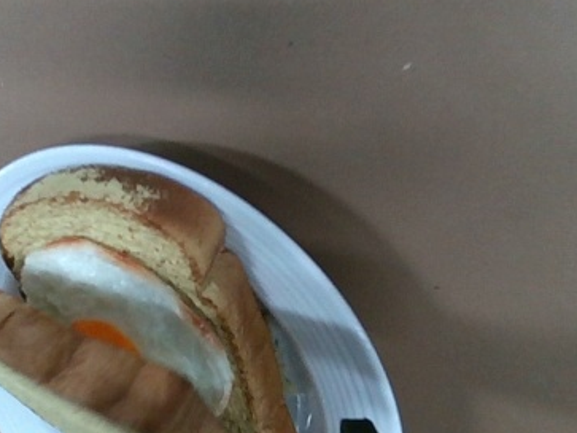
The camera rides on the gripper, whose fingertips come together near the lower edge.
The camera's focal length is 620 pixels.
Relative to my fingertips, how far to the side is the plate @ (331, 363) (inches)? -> Right: 2.1in.
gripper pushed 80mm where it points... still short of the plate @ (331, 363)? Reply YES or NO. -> NO.
